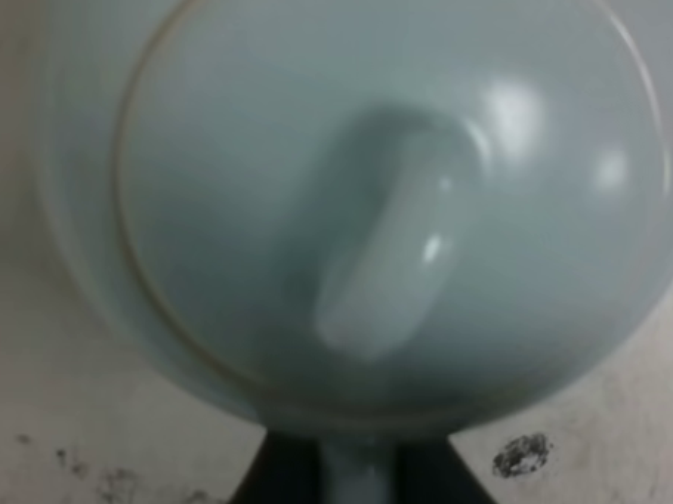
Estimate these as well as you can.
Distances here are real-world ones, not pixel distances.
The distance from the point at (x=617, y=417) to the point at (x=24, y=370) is 11.1 cm.
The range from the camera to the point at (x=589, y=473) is 17.7 cm.
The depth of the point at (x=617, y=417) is 17.3 cm.
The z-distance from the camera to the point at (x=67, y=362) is 16.8 cm.
